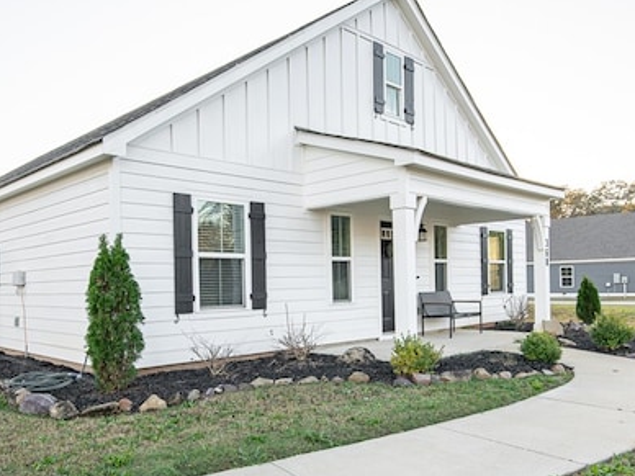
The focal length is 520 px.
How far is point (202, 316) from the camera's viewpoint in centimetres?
714

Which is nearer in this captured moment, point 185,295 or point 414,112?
point 185,295

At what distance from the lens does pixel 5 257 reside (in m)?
8.97

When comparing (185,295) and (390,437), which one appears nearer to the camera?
(390,437)

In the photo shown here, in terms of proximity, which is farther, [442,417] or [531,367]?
[531,367]

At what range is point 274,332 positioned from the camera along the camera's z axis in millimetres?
8072

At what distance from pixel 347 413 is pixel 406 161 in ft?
12.3

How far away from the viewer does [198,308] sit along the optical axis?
7.13 metres

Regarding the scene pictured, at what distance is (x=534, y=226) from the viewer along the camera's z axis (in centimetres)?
1088

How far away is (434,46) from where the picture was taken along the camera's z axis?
11.7m

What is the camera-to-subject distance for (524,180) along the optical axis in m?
9.72

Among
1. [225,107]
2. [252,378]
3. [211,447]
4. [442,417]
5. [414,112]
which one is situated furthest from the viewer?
[414,112]

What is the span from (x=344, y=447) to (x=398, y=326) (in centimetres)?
344

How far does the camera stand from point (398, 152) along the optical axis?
24.1ft

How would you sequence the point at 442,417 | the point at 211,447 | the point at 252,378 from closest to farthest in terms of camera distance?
the point at 211,447, the point at 442,417, the point at 252,378

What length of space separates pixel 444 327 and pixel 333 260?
3800mm

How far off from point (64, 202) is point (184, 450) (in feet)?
16.1

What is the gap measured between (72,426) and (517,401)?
178 inches

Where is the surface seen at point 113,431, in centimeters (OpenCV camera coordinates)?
(-181, 171, 436)

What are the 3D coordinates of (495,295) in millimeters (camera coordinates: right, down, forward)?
(4320, 1429, 12843)

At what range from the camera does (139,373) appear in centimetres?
643

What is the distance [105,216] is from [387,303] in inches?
222

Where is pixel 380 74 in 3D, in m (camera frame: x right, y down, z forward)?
(1.23, -3.24, 10.70)
